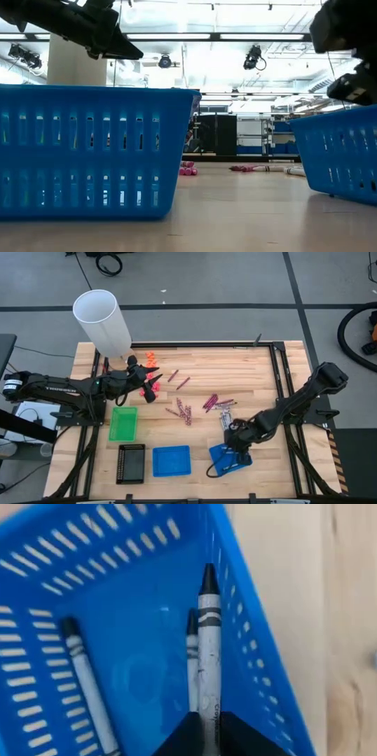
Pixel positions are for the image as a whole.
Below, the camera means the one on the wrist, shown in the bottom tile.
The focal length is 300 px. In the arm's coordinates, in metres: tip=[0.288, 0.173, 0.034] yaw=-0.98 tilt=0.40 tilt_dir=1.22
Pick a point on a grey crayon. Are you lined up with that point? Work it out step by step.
Grey crayon: pixel (209, 679)
Spot straight below the gripper: (227, 705)
Offset right in the image ≈ -0.001 m
Offset up in the image ≈ 0.016 m
Image right, in the arm's axes = (cos(yaw), sin(yaw)) = (cos(-0.98), sin(-0.98)) = (0.557, -0.830)
Image up, in the arm's axes = (-sin(yaw), cos(yaw)) = (0.830, 0.557)
Move = offset right × image right + offset up × image up = -0.001 × (0.557, -0.830) + 0.016 × (0.830, 0.557) = (0.013, 0.010) m
Goal = tip + move = (0.288, 0.173) + (0.013, 0.010) = (0.301, 0.183) m
Length of the move = √(0.013² + 0.010²) = 0.016 m
Lined up (within 0.02 m)? 0.016 < 0.02, so yes
